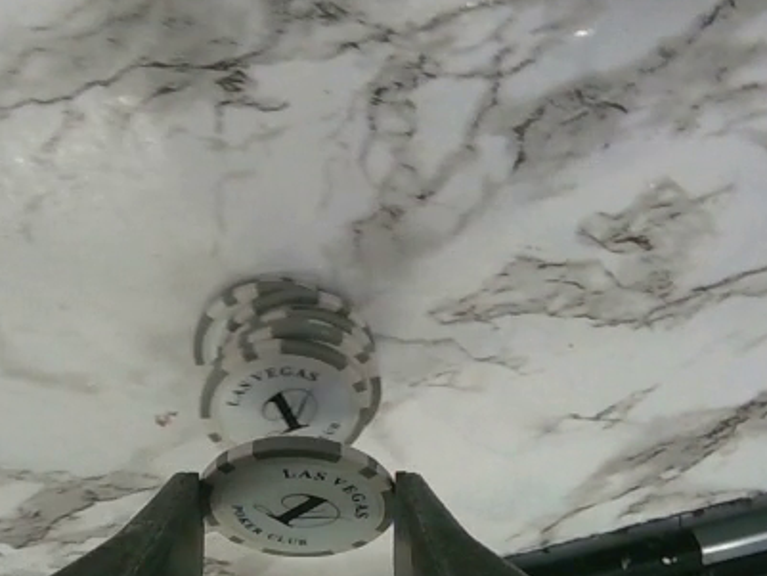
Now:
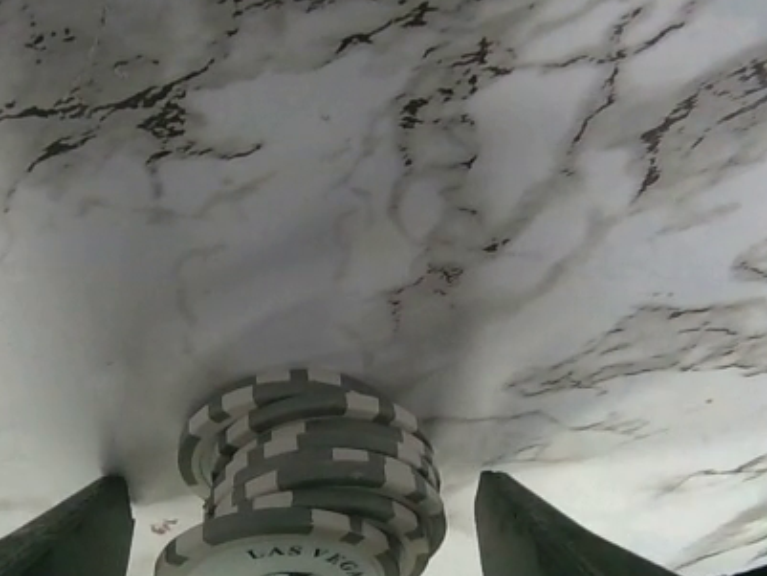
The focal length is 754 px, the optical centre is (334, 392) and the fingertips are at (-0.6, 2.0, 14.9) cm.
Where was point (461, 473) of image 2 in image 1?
[396, 389]
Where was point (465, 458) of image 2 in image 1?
[399, 375]
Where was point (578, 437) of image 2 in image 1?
[480, 367]
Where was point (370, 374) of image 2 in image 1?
[336, 288]
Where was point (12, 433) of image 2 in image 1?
[76, 310]
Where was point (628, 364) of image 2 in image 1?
[512, 305]
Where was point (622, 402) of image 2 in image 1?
[510, 339]
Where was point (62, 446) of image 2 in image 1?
[108, 327]
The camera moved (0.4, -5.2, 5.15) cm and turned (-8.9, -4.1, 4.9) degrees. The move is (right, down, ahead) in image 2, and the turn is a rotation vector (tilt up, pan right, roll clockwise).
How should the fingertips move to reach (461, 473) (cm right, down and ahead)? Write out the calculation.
Same point in image 1: (396, 389)
Lens distortion: small
With the camera's turn undone = (396, 389) rotated by (8.9, 4.1, -4.9) degrees = (446, 263)
Parallax in y = 263 − 473 = -210 px
Pixels from centre = 263 − 392 = -129 px
Depth = (focal length × move down − pixels from centre × move ahead) ÷ parallax = (754 × (-5.2) − (-129) × 5.15) ÷ (-210) = (-3920.8 − (-664.35)) ÷ (-210) = -3256.45 ÷ (-210) = 15.5 cm
Right of the camera = (x − centre x) × depth ÷ focal length = (461 − 334) × 15.5 ÷ 754 = 2.6 cm
Down from the camera = (y − centre y) × depth ÷ focal length = (473 − 392) × 15.5 ÷ 754 = 1.7 cm
From the fingertips = (right, down, depth) − fingertips = (2.6, 1.7, 15.5) − (-0.6, 2.0, 14.9) = (3.2, -0.3, 0.6) cm
Between the fingers? maybe
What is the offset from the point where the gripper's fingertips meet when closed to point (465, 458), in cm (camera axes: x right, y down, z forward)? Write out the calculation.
Same point in image 1: (399, 375)
Lens distortion: small
With the camera's turn undone = (399, 375) rotated by (8.9, 4.1, -4.9) degrees = (449, 248)
Parallax in y = 248 − 458 = -210 px
Pixels from centre = 248 − 392 = -144 px
Depth = (focal length × move down − pixels from centre × move ahead) ÷ parallax = (754 × (-5.2) − (-144) × 5.15) ÷ (-210) = (-3920.8 − (-741.6)) ÷ (-210) = -3179.2 ÷ (-210) = 15.1 cm
Right of the camera = (x − centre x) × depth ÷ focal length = (465 − 334) × 15.1 ÷ 754 = 2.6 cm
Down from the camera = (y − centre y) × depth ÷ focal length = (458 − 392) × 15.1 ÷ 754 = 1.3 cm
From the fingertips = (right, down, depth) − fingertips = (2.6, 1.3, 15.1) − (-0.6, 2.0, 14.9) = (3.2, -0.7, 0.2) cm
Between the fingers? maybe
